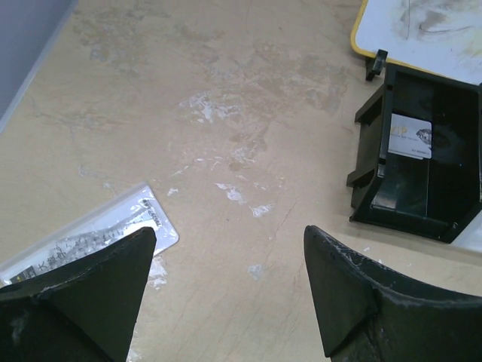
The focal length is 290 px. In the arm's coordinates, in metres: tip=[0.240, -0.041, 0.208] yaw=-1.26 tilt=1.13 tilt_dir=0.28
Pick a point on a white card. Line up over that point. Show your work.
White card: at (410, 133)
Going straight down, the gripper lands at: (223, 255)
Error right in the picture ≈ 0.248 m
Error up in the picture ≈ 0.158 m
Picture right, in the arm's axes = (cos(yaw), sin(yaw)) = (cos(-1.26), sin(-1.26)) = (0.306, -0.952)
Picture up, in the arm's axes = (-sin(yaw), cos(yaw)) = (0.952, 0.306)
Move = error right × picture right + error up × picture up = 0.248 × (0.306, -0.952) + 0.158 × (0.952, 0.306) = (0.226, -0.188) m
Target = tip + move = (0.240, -0.041) + (0.226, -0.188) = (0.466, -0.229) m
Distance to move = √(0.226² + (-0.188)²) = 0.294 m
Lined up before the move (within 0.02 m)? 0.294 ≥ 0.02, so no
